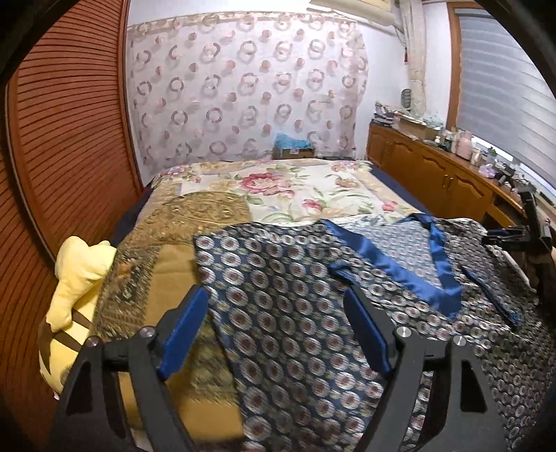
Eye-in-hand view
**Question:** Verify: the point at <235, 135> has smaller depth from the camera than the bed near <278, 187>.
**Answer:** nope

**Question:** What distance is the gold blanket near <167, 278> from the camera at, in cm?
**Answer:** 16.6cm

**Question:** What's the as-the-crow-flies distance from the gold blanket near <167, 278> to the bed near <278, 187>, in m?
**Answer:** 0.901m

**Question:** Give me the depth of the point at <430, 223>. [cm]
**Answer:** 29.9cm

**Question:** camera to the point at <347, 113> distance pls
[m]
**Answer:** 1.755m

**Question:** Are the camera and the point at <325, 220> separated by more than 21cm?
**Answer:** yep

